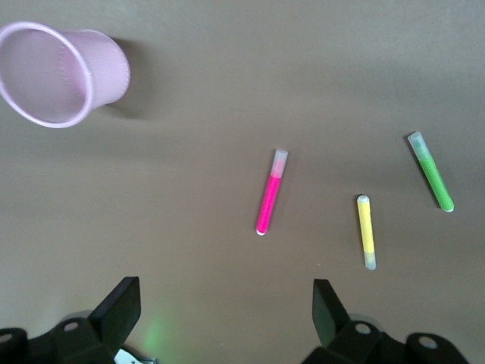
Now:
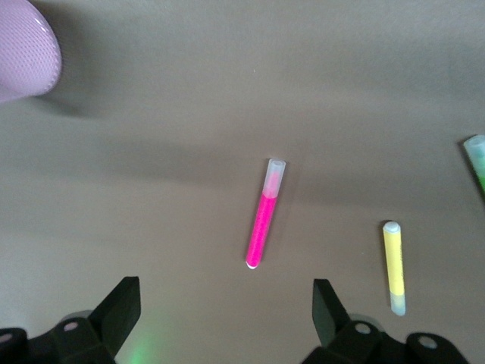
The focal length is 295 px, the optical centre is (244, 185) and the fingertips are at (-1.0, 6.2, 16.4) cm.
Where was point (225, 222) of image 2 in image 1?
[241, 198]
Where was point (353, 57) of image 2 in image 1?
[333, 79]
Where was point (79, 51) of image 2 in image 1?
[143, 73]
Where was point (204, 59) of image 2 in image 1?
[232, 79]
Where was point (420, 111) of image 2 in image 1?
[379, 115]
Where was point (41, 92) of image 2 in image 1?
[112, 101]
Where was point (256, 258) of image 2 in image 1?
[264, 226]
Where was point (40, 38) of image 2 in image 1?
[117, 64]
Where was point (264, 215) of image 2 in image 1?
[271, 192]
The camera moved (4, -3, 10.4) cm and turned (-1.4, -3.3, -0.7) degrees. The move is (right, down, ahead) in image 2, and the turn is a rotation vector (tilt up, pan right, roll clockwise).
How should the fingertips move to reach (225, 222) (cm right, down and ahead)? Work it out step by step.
Same point in image 1: (241, 198)
Lens distortion: small
Corrected for the turn = (241, 198) rotated by (1.4, 3.3, 0.7) degrees = (258, 191)
Shift in x = 258 - 225 = 33 px
Pixels from centre = 258 - 244 = 14 px
Depth = (focal length · move right - pixels from centre · move ahead) / shift = (295 · 4 - 14 · 10.4) / 33 = (1180 - 145.6) / 33 = 1034.4 / 33 = 31.3 cm
Right of the camera = (x - centre x) · depth / focal length = (225 - 244) · 31.3 / 295 = -2.0 cm
Down from the camera = (y - centre y) · depth / focal length = (222 - 185) · 31.3 / 295 = 3.9 cm
From the fingertips = (right, down, depth) - fingertips = (-2.0, 3.9, 31.3) - (-1.0, 6.2, 16.4) = (-1.0, -2.3, 14.9) cm
Between the fingers? no
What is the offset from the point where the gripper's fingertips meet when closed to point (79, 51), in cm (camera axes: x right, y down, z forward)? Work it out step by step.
Same point in image 1: (143, 73)
Lens distortion: small
Corrected for the turn = (143, 73) rotated by (1.4, 3.3, 0.7) degrees = (162, 66)
Shift in x = 162 - 79 = 83 px
Pixels from centre = 162 - 244 = -82 px
Depth = (focal length · move right - pixels from centre · move ahead) / shift = (295 · 4 - (-82) · 10.4) / 83 = (1180 - (-852.8)) / 83 = 2032.8 / 83 = 24.5 cm
Right of the camera ≈ -13.9 cm
Down from the camera ≈ -11.2 cm
From the fingertips = (right, down, depth) - fingertips = (-13.9, -11.2, 24.5) - (-1.0, 6.2, 16.4) = (-12.9, -17.4, 8.1) cm
Between the fingers? no
